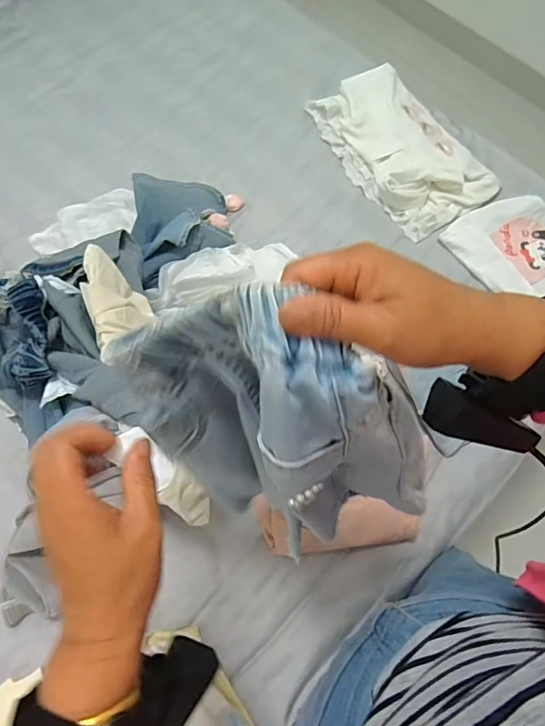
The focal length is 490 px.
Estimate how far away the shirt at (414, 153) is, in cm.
95.4
